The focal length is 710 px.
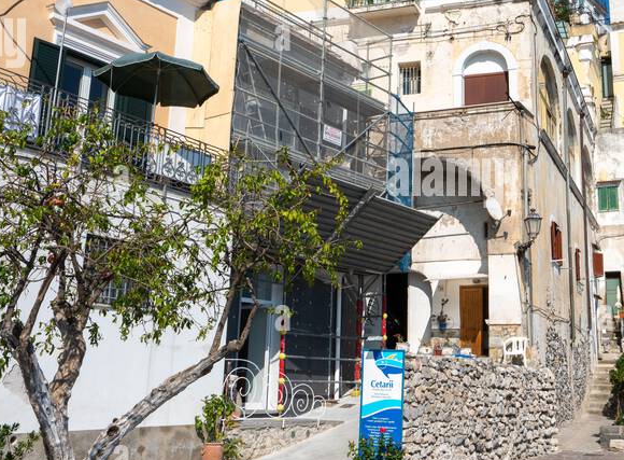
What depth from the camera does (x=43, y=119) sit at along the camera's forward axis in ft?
38.6

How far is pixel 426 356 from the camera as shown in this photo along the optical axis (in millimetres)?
12322

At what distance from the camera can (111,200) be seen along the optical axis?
4.40 meters

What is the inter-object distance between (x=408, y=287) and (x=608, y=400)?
8488mm

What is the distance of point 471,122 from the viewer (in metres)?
18.6

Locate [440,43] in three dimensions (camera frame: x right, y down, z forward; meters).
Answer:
(3.73, -5.35, 20.11)

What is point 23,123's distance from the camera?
15.1 feet

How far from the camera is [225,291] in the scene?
14.2ft

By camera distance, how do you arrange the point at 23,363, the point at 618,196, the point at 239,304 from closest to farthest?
the point at 23,363 < the point at 239,304 < the point at 618,196

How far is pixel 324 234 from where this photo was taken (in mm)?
15751

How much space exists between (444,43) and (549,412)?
34.6ft

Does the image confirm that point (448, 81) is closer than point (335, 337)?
No

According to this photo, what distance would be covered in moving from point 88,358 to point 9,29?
5.10 m

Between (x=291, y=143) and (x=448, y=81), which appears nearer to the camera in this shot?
(x=291, y=143)

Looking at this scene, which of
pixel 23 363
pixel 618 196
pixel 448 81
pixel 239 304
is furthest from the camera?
pixel 618 196

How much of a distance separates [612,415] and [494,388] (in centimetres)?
971

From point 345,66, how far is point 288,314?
14.6 metres

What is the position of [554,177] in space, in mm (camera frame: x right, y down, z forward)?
(7349, -1607, 20624)

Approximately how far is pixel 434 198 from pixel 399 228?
244 cm

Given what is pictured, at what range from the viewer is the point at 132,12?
13536mm

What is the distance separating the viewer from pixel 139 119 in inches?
530

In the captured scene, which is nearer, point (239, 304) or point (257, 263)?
point (257, 263)

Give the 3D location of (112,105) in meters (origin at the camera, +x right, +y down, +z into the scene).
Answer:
(-3.31, -2.14, 13.07)
